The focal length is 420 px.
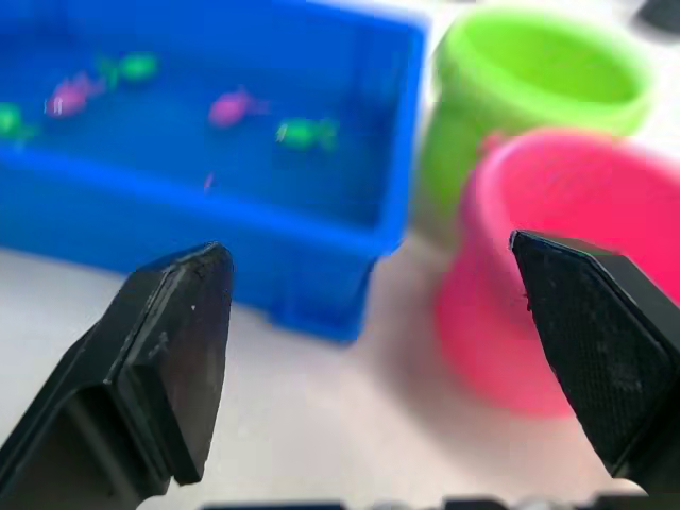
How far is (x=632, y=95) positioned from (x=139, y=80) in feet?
0.98

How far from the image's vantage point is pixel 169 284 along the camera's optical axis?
2.74 inches

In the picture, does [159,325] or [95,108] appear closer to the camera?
[159,325]

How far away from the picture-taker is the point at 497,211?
0.14m

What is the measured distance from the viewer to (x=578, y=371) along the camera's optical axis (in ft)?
0.24

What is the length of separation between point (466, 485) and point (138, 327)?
0.506 feet

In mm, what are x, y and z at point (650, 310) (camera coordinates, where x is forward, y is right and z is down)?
(60, 46, 9)

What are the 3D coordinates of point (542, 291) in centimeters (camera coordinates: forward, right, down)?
(8.8, 4.3, 0.8)

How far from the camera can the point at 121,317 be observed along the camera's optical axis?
0.06 m

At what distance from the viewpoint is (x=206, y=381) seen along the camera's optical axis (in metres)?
0.07

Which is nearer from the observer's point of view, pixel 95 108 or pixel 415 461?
pixel 415 461

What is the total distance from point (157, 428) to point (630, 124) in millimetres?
232

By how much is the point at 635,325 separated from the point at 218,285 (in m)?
0.07

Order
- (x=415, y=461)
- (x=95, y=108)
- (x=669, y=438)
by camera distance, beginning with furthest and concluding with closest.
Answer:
(x=95, y=108)
(x=415, y=461)
(x=669, y=438)

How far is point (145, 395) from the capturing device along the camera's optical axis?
5.8 centimetres

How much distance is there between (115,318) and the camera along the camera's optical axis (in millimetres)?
63

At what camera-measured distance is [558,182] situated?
18.6 centimetres

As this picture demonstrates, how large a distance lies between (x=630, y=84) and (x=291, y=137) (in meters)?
0.19

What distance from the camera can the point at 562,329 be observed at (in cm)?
8.0

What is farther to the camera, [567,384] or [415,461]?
[415,461]

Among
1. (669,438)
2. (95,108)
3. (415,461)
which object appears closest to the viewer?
(669,438)

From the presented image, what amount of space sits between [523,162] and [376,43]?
0.472 feet

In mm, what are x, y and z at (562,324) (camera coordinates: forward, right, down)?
(80, 43, 14)
